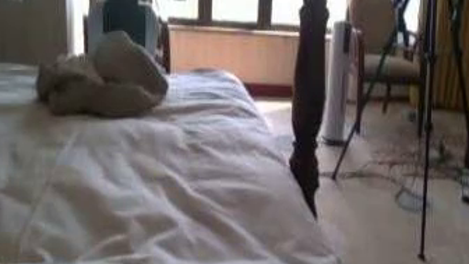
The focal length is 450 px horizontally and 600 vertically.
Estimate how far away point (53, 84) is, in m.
1.205
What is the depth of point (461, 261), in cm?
197.5
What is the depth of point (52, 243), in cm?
57.9
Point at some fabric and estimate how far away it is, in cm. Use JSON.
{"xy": [131, 76], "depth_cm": 126.1}
